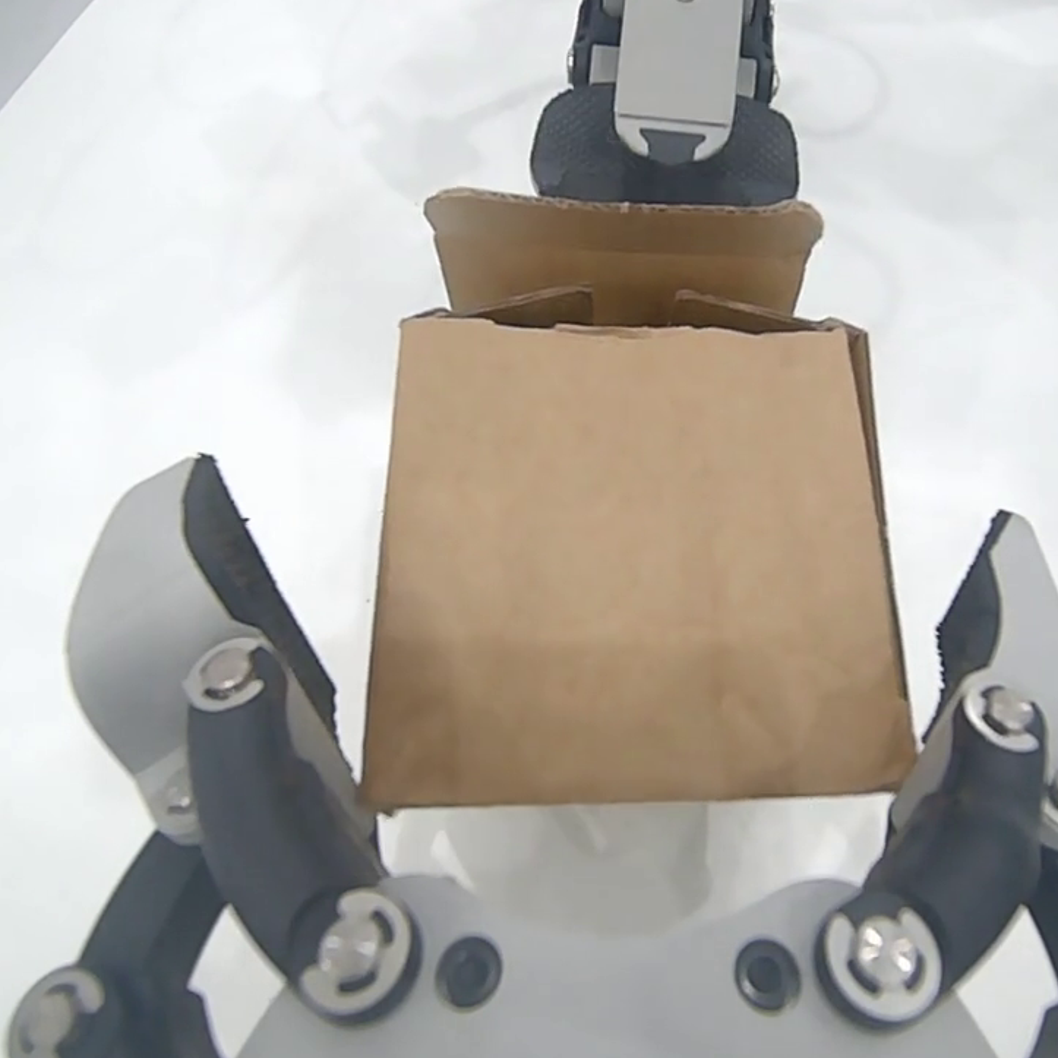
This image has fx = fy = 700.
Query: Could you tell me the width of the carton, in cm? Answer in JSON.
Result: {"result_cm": 8.2}
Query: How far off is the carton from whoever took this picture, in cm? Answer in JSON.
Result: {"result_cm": 11.0}
